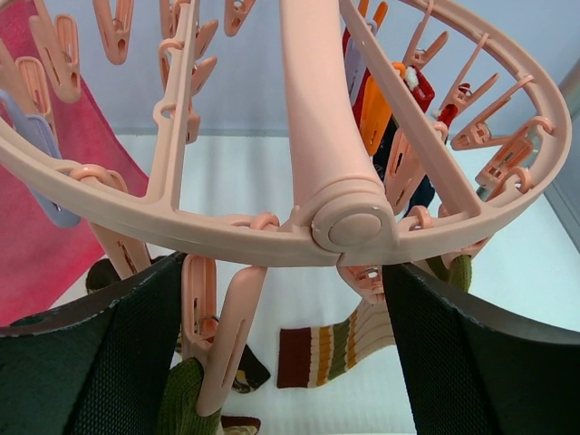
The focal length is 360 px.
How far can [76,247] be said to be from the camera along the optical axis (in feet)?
1.501

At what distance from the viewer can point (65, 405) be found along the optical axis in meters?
0.070

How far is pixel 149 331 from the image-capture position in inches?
4.22

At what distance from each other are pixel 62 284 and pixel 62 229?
74 mm

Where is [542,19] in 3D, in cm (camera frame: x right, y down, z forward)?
(39.3, -30.9, 55.0)

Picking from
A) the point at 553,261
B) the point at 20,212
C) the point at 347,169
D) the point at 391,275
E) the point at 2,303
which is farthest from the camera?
the point at 553,261

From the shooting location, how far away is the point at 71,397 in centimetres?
7.0

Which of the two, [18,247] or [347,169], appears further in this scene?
[18,247]

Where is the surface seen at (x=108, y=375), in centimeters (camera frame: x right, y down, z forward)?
(-4.4, 3.8, 8.4)

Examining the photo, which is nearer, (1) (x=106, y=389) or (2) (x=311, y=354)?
(1) (x=106, y=389)

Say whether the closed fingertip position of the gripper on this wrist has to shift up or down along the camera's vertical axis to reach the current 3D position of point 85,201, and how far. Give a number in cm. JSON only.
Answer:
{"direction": "up", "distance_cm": 2.3}

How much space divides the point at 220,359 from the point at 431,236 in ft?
0.292

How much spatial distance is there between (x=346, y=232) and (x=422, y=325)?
35 millimetres

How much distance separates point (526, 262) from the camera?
21.75 inches

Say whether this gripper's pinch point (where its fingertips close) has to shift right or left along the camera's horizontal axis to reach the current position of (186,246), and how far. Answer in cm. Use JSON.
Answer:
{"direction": "left", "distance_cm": 3.2}

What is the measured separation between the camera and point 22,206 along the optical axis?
0.363m

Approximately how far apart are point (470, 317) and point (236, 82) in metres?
0.572

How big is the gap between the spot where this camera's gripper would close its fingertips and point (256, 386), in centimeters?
31.9

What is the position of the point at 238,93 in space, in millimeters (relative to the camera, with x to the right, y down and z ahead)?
(-89, -208, 597)

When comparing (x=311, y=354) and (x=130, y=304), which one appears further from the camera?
(x=311, y=354)

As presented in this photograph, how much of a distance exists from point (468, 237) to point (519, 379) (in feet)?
0.262

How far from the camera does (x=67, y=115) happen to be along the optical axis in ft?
1.151

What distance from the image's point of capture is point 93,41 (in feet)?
1.684

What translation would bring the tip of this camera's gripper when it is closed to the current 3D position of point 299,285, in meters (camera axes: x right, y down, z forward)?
(0.014, 0.077, 0.340)

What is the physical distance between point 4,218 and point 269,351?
32.1cm

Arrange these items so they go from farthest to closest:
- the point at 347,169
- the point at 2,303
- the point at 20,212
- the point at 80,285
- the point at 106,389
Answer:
the point at 80,285 > the point at 2,303 > the point at 20,212 > the point at 347,169 > the point at 106,389

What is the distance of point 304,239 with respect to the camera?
0.111 m
